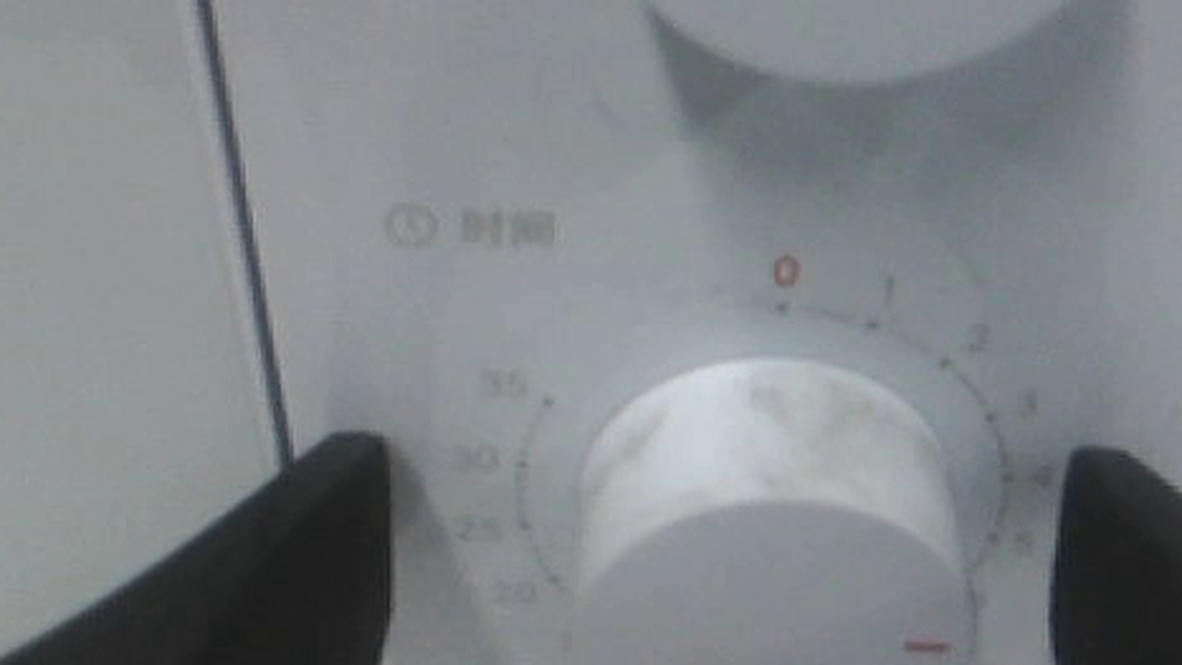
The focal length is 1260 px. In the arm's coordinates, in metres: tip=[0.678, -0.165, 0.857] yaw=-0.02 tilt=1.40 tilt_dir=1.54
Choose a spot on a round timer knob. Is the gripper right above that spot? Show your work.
Round timer knob: pixel (773, 522)
Spot straight below the gripper: (738, 524)
Offset right in the image ≈ 0.001 m
Offset up in the image ≈ -0.012 m
Image right, in the arm's axes = (cos(yaw), sin(yaw)) = (cos(-0.02), sin(-0.02)) = (1.000, -0.020)
Image up, in the arm's axes = (-sin(yaw), cos(yaw)) = (0.020, 1.000)
Move = offset right × image right + offset up × image up = 0.001 × (1.000, -0.020) + (-0.012) × (0.020, 1.000) = (0.001, -0.012) m
Target = tip + move = (0.678, -0.165) + (0.001, -0.012) = (0.679, -0.177) m
Distance to move = √(0.001² + (-0.012)²) = 0.012 m
Lined up (within 0.02 m)? 0.012 < 0.02, so yes
